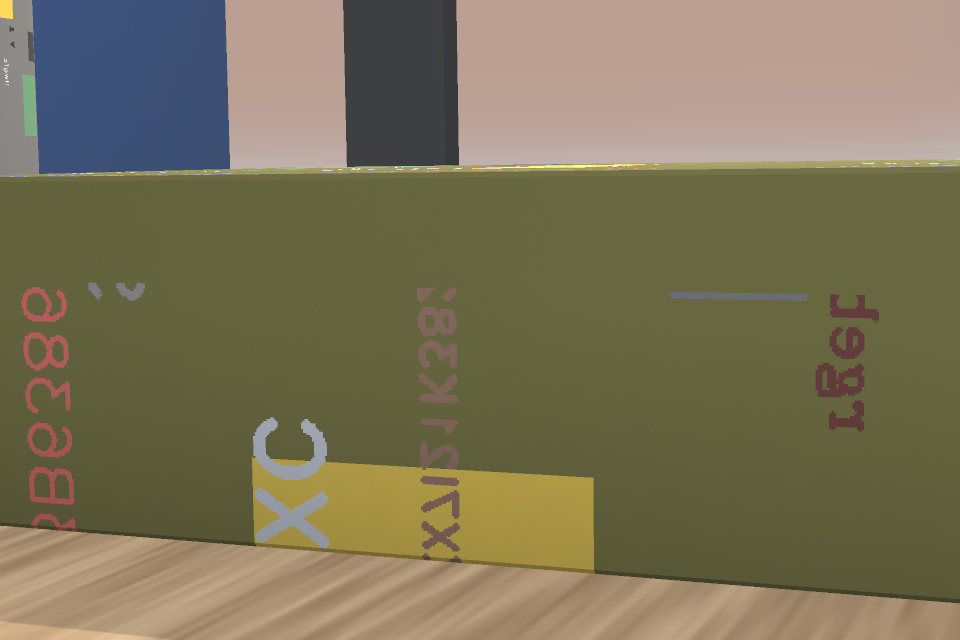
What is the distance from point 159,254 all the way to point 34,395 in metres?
0.03

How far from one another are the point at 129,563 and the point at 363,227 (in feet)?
0.20

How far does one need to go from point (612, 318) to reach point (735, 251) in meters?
0.02

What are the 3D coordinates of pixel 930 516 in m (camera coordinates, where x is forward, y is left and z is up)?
(0.221, -0.061, -0.026)

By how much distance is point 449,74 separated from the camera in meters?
3.03

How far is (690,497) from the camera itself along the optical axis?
0.762 ft

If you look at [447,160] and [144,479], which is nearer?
[144,479]

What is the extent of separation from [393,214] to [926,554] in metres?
0.09

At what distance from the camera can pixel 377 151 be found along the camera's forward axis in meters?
3.07

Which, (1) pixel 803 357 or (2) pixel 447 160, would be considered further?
(2) pixel 447 160

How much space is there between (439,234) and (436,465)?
0.114 feet

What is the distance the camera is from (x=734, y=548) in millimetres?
231

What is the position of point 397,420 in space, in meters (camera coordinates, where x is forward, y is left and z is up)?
(0.248, 0.012, -0.015)

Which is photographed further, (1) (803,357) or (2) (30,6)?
(2) (30,6)

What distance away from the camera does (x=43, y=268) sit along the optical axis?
26.8 centimetres

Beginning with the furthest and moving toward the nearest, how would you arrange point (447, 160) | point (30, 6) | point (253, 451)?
point (447, 160), point (30, 6), point (253, 451)

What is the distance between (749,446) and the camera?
9.00 inches

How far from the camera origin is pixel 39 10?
46.24 inches

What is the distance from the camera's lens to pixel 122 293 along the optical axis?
263mm

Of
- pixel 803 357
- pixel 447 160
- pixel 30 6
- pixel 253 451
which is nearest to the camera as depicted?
pixel 803 357

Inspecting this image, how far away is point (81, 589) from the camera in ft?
0.77

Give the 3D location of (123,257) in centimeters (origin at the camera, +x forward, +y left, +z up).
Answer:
(26.2, 5.7, 1.0)
